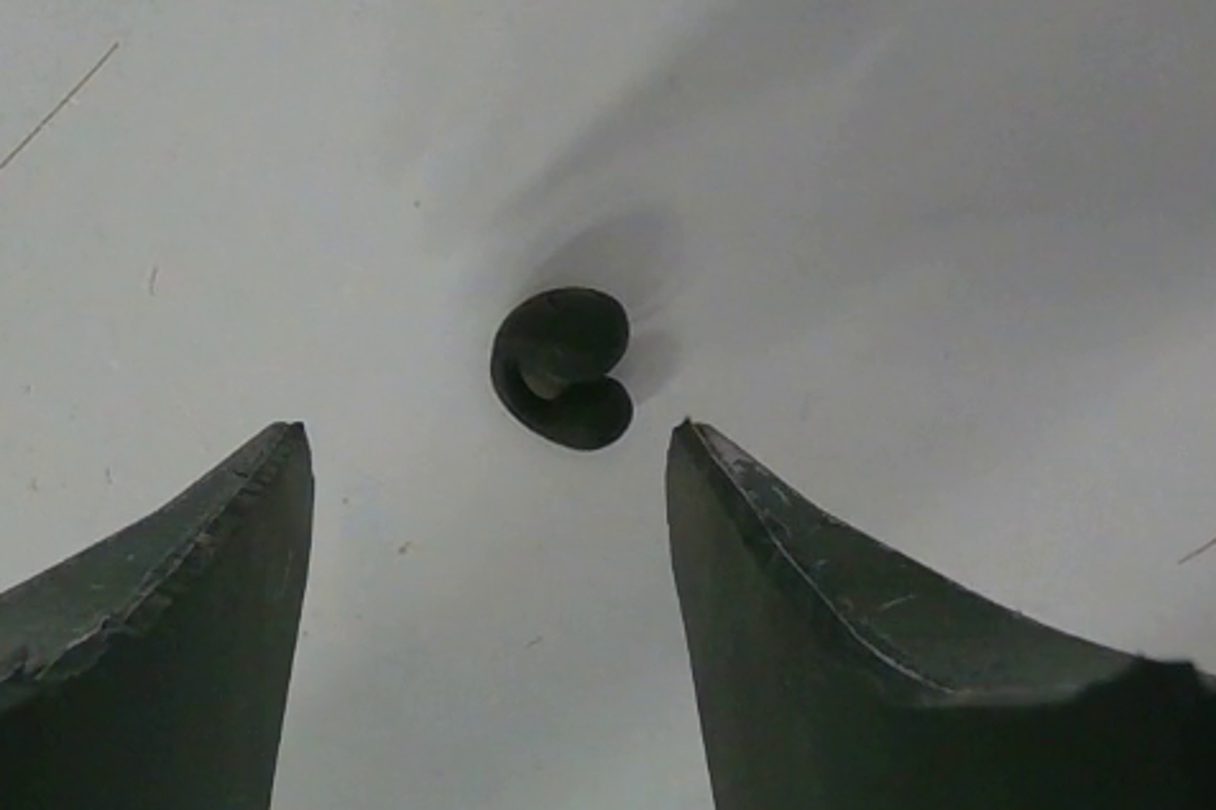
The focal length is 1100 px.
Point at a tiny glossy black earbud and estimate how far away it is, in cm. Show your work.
Position in the image: (560, 333)
Edges: (558, 289), (563, 445)
Apparent size = sqrt((563 - 558)^2 + (445 - 289)^2) = 156 px
Real size: about 2.5 cm
Distance = focal length * real size / apparent size = 1100 * 2.5 / 156 = 17.6 cm
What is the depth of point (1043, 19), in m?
0.171
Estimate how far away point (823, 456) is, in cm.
19.2
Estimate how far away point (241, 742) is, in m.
0.106
